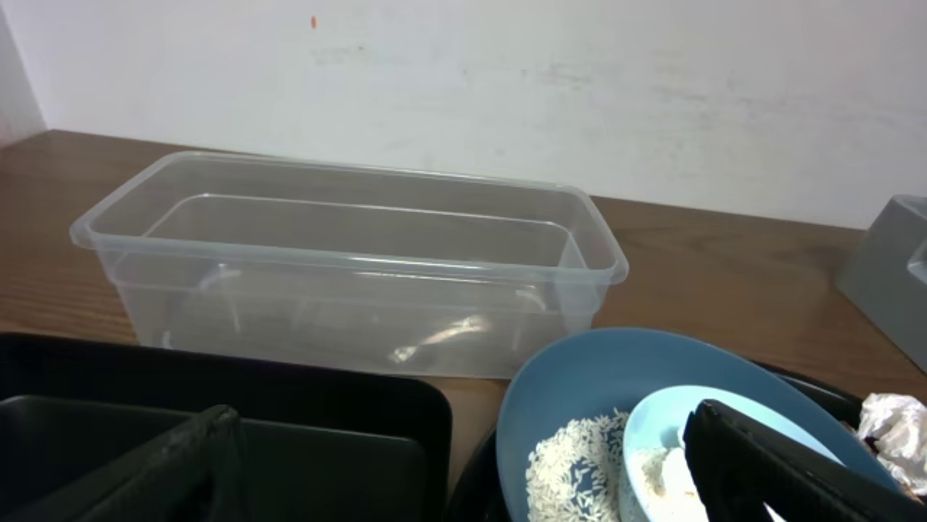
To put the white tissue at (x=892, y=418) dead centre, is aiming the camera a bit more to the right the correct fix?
Yes.
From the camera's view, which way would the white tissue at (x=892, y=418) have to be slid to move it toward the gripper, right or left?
Left.
